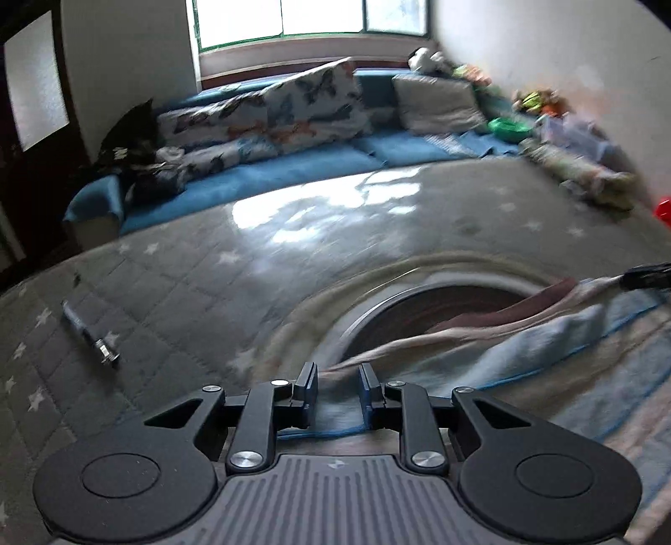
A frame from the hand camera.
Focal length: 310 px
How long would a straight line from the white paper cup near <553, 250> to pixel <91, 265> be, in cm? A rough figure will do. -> I don't see a white paper cup.
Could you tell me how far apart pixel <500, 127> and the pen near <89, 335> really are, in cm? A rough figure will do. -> 201 centimetres.
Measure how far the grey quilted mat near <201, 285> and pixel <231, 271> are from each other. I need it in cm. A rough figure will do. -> 3 centimetres.
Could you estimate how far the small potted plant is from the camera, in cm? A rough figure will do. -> I don't see a small potted plant.
